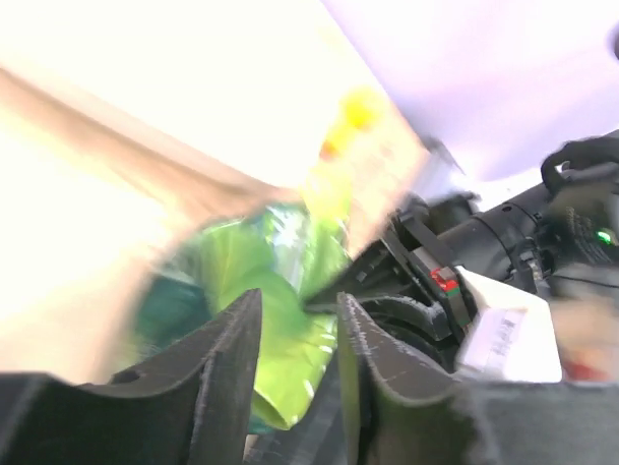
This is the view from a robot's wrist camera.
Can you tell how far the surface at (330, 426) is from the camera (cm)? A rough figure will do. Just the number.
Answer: 45
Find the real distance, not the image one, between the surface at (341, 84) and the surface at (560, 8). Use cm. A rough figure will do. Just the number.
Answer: 36
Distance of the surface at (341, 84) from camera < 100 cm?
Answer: Yes.
